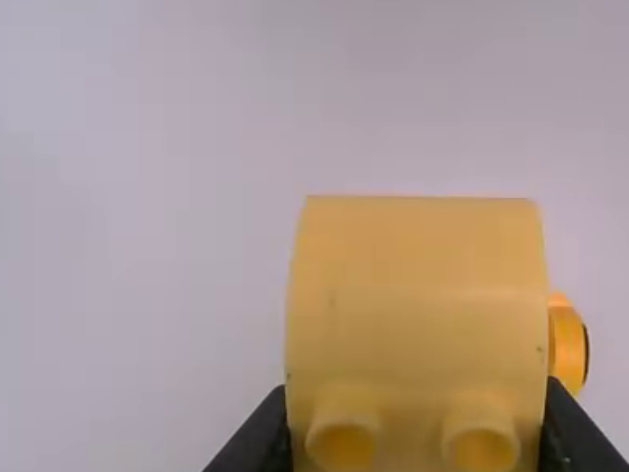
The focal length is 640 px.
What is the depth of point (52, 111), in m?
0.29
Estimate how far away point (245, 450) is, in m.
0.07
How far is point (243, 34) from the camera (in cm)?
29.8
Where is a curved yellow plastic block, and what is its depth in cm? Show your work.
Position in the image: (417, 310)
Edge pixels: (287, 383), (545, 383)
Size in pixels = 545 - 287 = 258 px
Actual size ~ 3.3 cm
Distance from the camera = focal length * actual size / size in pixels = 640 * 3.3 / 258 = 8.2 cm
